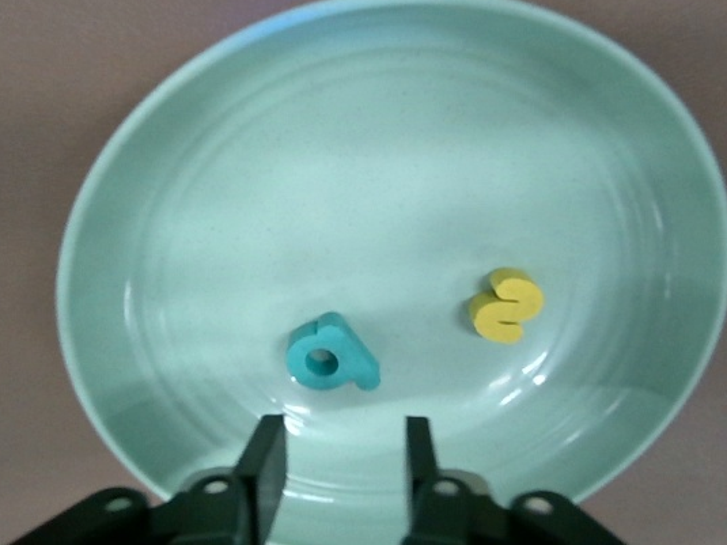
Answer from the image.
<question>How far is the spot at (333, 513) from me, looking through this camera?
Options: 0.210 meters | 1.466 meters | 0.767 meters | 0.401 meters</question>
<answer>0.210 meters</answer>
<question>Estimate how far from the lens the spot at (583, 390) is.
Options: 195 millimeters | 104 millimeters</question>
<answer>195 millimeters</answer>
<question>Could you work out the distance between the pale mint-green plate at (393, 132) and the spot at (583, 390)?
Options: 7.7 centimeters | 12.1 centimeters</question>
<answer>12.1 centimeters</answer>
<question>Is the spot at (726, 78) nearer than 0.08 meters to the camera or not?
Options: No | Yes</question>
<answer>No</answer>
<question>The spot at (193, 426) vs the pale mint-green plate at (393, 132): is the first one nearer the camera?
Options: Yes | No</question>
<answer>No</answer>
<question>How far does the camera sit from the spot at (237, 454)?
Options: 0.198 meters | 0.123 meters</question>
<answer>0.198 meters</answer>
